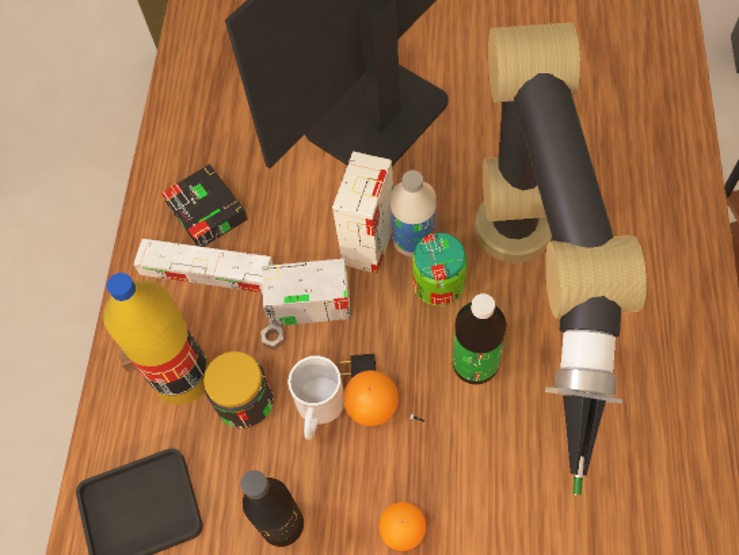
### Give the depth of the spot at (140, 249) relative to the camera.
The spot at (140, 249) sits about 1.41 metres away.

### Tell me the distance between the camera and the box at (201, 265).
1.40 metres from the camera.

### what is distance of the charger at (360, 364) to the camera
1.33 metres.

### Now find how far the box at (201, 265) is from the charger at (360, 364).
The distance is about 0.29 metres.

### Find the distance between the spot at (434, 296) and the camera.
Looks like 1.35 metres.

